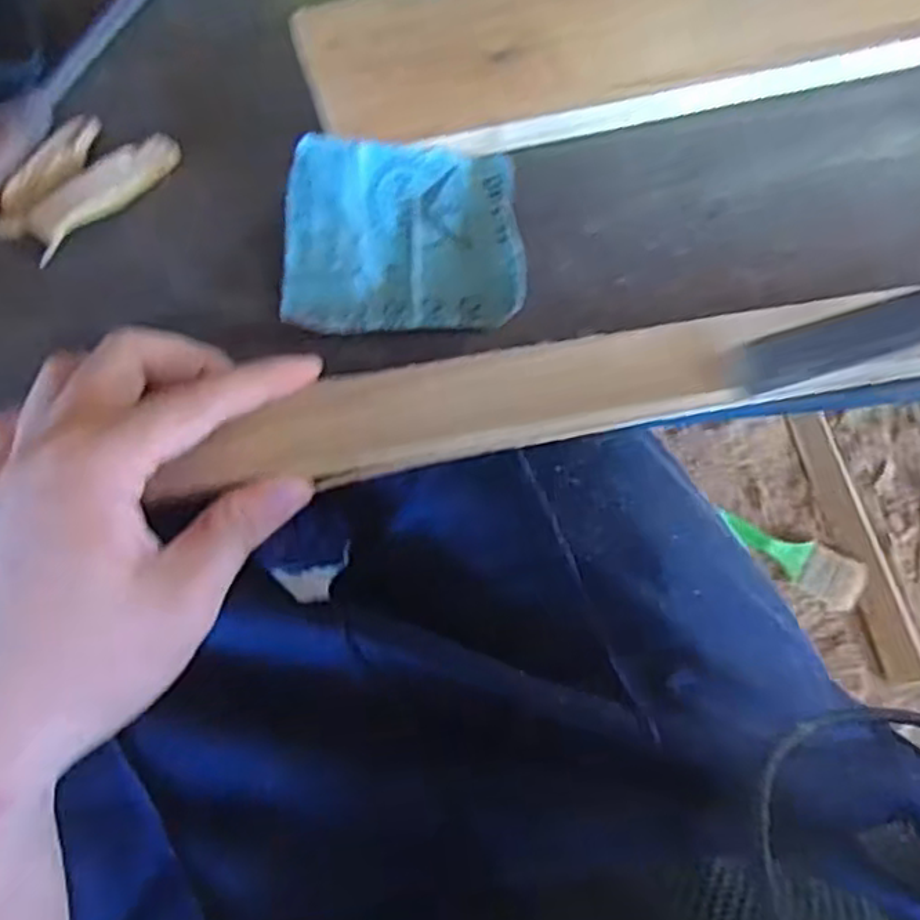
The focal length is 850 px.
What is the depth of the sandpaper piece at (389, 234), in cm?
33.7
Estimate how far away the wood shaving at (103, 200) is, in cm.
36.4
